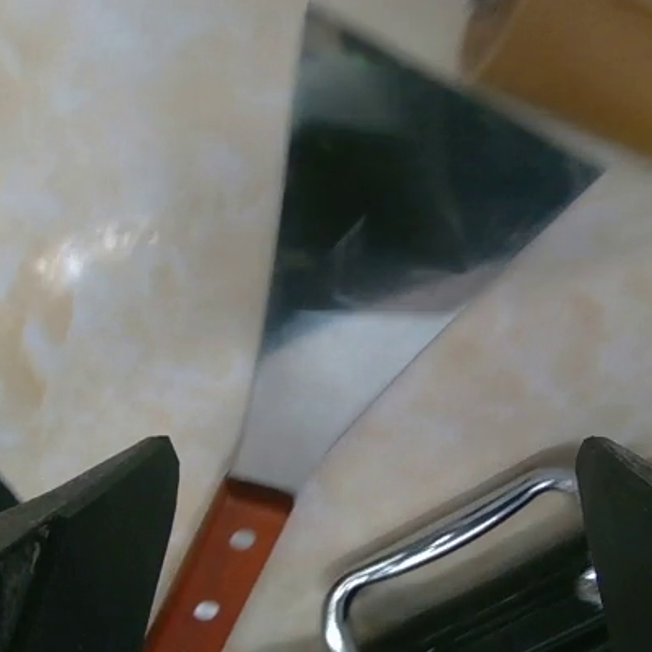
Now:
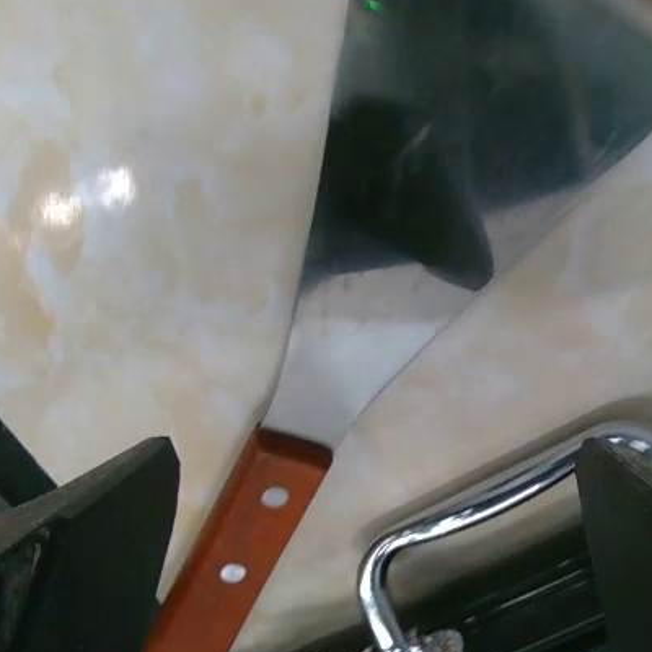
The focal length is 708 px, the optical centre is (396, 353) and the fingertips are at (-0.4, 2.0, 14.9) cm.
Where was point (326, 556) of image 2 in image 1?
[292, 594]
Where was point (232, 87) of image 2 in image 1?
[197, 190]
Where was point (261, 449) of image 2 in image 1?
[230, 495]
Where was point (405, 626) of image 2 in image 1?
out of view
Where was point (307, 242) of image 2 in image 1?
[265, 315]
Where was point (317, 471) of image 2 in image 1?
[280, 514]
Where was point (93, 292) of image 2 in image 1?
[81, 361]
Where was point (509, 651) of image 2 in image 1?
out of view
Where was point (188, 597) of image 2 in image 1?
[166, 633]
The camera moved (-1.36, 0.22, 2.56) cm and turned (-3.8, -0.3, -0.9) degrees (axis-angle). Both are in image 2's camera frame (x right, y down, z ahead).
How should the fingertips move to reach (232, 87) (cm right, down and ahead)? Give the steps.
Same point in image 1: (197, 190)
Lens distortion: small
Without the rotation = (197, 190) rotated by (3.8, 0.3, 0.9) degrees = (200, 137)
Parallax in y = 137 - 87 = 50 px
Pixels from centre = 137 - 353 = -216 px
Depth = (focal length * move down - pixels from centre * move ahead) / parallax = (708 * 0.22 - (-216) * 2.56) / 50 = (155.76 - (-552.96)) / 50 = 708.72 / 50 = 14.2 cm
Right of the camera = (x - centre x) * depth / focal length = (232 - 396) * 14.2 / 708 = -3.3 cm
Down from the camera = (y - centre y) * depth / focal length = (87 - 353) * 14.2 / 708 = -5.3 cm
Offset = (right, down, depth) - fingertips = (-3.3, -5.3, 14.2) - (-0.4, 2.0, 14.9) = (-2.9, -7.3, -0.7) cm
Would the fingertips close on that exact spot? no
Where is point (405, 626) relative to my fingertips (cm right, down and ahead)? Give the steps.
Same point in image 1: out of view, so can't triangulate
Estimated depth ~ 23.6 cm
Right of the camera = (x - centre x) * depth / focal length = (405 - 396) * 23.6 / 708 = 0.3 cm
Down from the camera = (y - centre y) * depth / focal length = (626 - 353) * 23.6 / 708 = 9.1 cm
Offset = (right, down, depth) - fingertips = (0.3, 9.1, 23.6) - (-0.4, 2.0, 14.9) = (0.7, 7.1, 8.7) cm
Would the fingertips close on that exact spot? no
